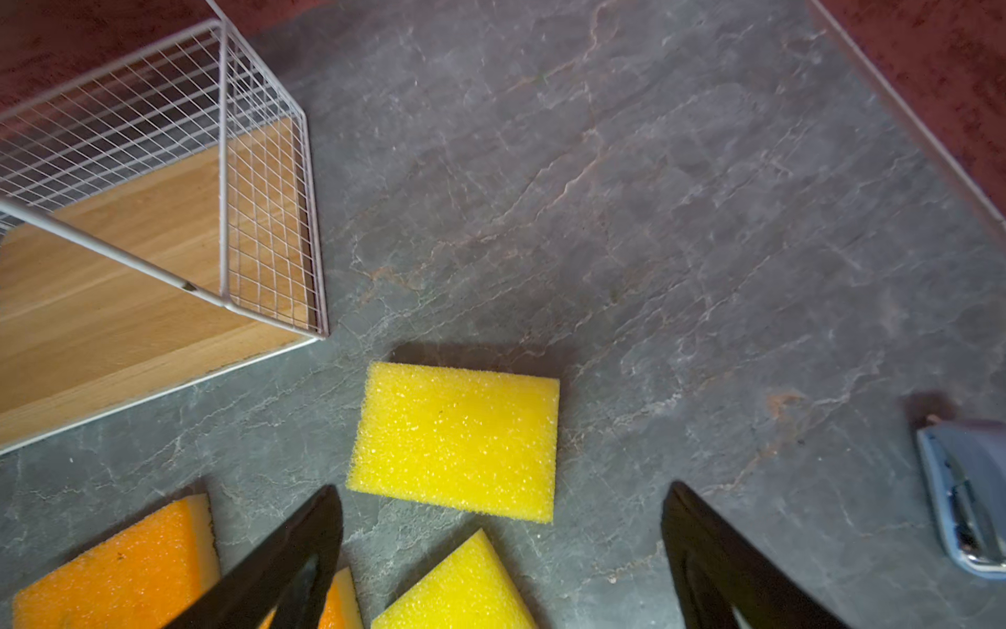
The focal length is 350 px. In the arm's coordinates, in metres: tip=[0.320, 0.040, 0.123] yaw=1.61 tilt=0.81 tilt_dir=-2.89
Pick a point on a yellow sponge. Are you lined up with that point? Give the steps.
Yellow sponge: pixel (456, 435)
Where the gripper would land, going straight down: (531, 471)
Error right in the picture ≈ -0.041 m
Error up in the picture ≈ 0.017 m
Picture right, in the arm's axes = (cos(yaw), sin(yaw)) = (cos(1.61), sin(1.61)) = (-0.039, 0.999)
Picture up, in the arm's axes = (-sin(yaw), cos(yaw)) = (-0.999, -0.039)
Move = error right · picture right + error up · picture up = -0.041 · (-0.039, 0.999) + 0.017 · (-0.999, -0.039) = (-0.015, -0.042) m
Target = tip + move = (0.320, 0.040) + (-0.015, -0.042) = (0.305, -0.002) m
Distance to move = √((-0.015)² + (-0.042)²) = 0.045 m
Lined up (within 0.02 m)? 0.045 ≥ 0.02, so no
